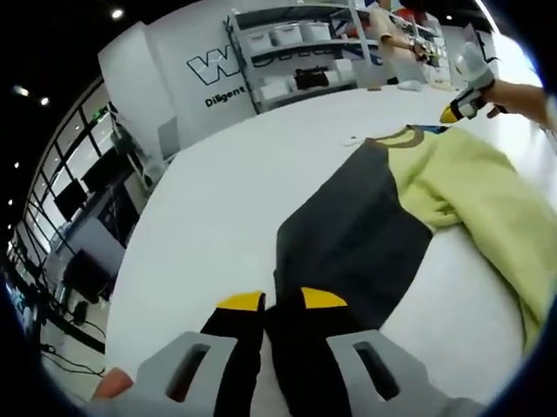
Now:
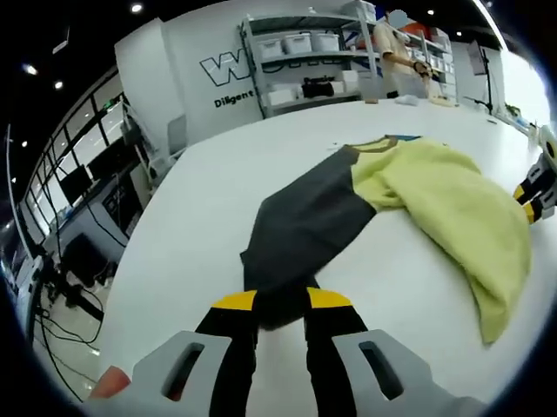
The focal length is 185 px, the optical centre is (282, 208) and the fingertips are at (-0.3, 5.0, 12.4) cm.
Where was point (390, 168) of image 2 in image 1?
[431, 171]
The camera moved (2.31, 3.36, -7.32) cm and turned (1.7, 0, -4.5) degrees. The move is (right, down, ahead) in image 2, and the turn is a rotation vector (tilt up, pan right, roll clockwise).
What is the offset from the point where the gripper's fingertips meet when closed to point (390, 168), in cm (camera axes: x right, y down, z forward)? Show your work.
Same point in image 1: (431, 171)
Lens distortion: too large to triangulate
Estimated depth ≈ 24.8 cm
Right of the camera ≈ 16.8 cm
Down from the camera ≈ -6.1 cm
Offset = (right, down, depth) - fingertips = (16.8, -6.1, 24.8) - (-0.3, 5.0, 12.4) = (17.1, -11.1, 12.4) cm
Between the fingers? no
